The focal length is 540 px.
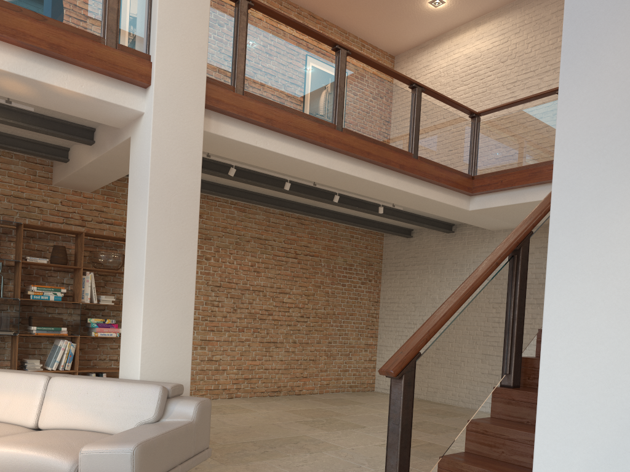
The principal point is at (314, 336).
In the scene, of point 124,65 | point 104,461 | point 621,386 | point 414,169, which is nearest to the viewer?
point 621,386

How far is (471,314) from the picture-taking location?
3058mm

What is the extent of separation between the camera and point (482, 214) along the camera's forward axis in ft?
24.1

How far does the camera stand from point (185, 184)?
441 cm

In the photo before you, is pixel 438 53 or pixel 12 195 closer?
pixel 12 195

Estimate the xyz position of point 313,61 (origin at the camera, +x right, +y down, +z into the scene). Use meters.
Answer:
(-0.02, -2.73, 5.33)

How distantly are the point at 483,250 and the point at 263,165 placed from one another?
4403 millimetres

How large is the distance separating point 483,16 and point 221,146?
6148mm

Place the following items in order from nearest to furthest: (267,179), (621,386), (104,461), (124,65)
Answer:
1. (621,386)
2. (104,461)
3. (124,65)
4. (267,179)

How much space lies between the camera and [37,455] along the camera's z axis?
3.07m

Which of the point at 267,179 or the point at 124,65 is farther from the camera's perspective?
the point at 267,179

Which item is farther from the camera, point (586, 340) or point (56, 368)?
point (56, 368)

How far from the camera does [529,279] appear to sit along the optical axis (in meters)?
3.44

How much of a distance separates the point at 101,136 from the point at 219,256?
10.0 feet

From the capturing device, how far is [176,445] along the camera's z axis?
3423 millimetres

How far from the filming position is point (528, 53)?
8.07 meters

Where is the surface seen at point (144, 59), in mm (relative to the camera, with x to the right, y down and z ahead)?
(-1332, -2161, 4185)

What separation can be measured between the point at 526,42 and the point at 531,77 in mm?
567

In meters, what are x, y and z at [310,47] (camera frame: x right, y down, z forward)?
(-0.05, -2.85, 5.29)

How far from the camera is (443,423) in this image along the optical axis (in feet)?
9.67

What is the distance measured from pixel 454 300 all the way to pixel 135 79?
10.0ft

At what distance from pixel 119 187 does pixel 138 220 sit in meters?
3.09

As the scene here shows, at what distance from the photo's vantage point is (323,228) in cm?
929
